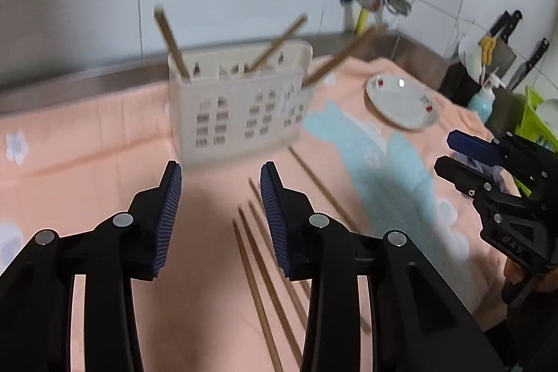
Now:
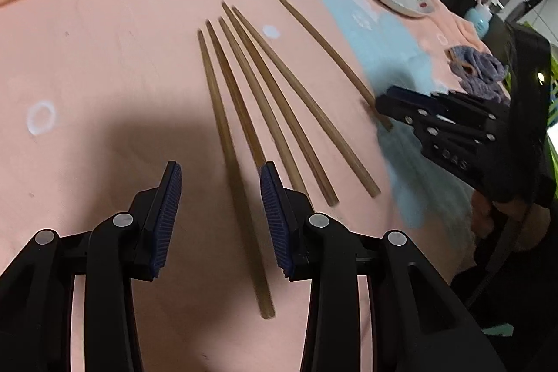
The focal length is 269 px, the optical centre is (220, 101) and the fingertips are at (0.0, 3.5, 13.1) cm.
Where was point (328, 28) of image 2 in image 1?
[341, 183]
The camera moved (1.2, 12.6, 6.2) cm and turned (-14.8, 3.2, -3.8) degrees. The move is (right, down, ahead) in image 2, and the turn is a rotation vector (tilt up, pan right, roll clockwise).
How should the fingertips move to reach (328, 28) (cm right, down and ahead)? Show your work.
Same point in image 1: (341, 183)
Lens distortion: too large to triangulate
Depth ≈ 31.0 cm
Right of the camera ≈ 13.6 cm
Down from the camera ≈ -9.3 cm
Offset = (right, down, depth) - fingertips = (13.6, -9.3, 31.0) - (0.0, 3.5, 13.1) = (13.6, -12.8, 17.9) cm
If I closed now, would that point be between the fingertips? no
